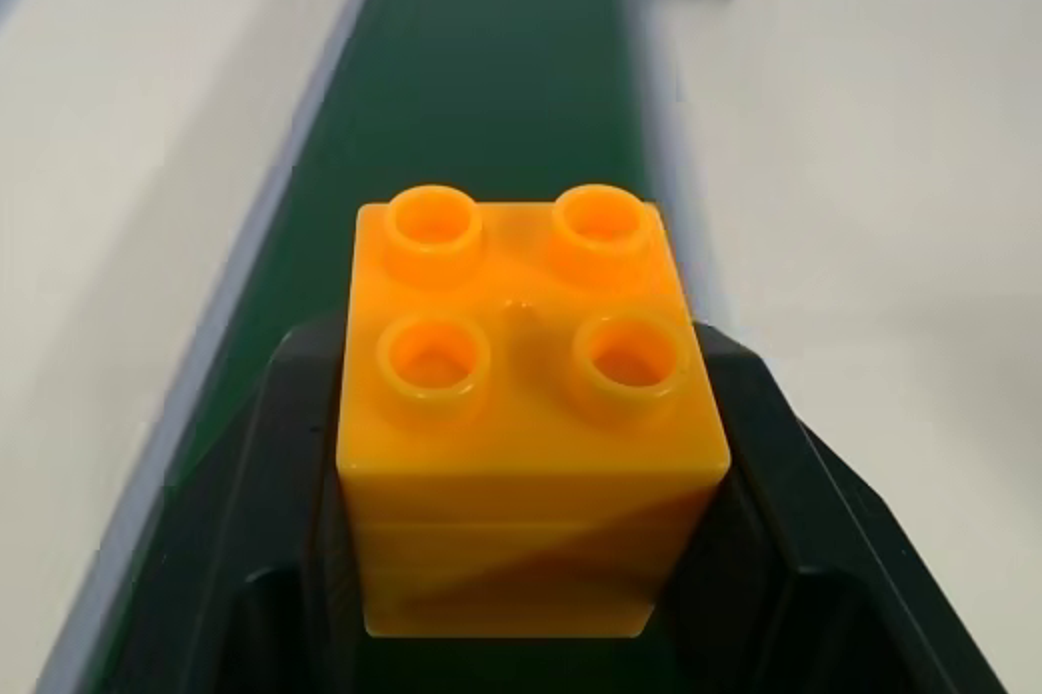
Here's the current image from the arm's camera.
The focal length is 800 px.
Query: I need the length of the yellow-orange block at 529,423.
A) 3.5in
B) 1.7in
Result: B
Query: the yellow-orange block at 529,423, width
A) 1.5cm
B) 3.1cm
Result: B
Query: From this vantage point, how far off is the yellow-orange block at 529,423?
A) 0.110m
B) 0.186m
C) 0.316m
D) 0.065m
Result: D
